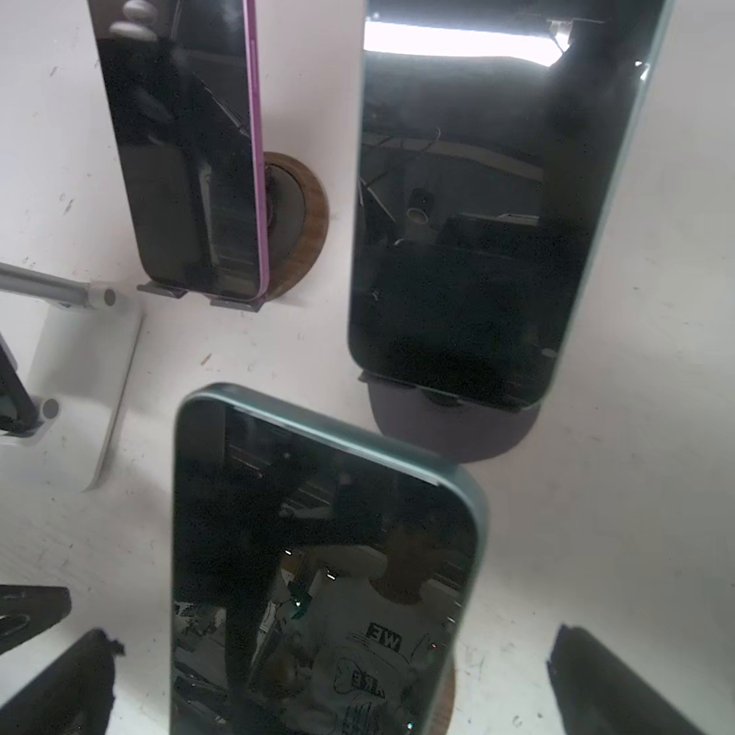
Prompt: How far does the TCP still need to travel forward to reach the level of the pink-edged phone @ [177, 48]?
Response: It's 151 mm.

Prompt: How far in the gripper's pointing direction does the white stand @ [75, 382] lie beyond the fingertips?
Response: Around 178 mm forward.

Prompt: Give the up/down error between the gripper's forward axis and the pink-edged phone, measured in the wrist camera view.
Response: Just 123 mm up.

Prompt: How far apart sideways are the gripper tips and the pink-edged phone, and in what direction?
Response: That's 64 mm to the left.

Prompt: Do I correct left or right to get aligned with the white stand @ [75, 382]?
Response: From what I can see, left.

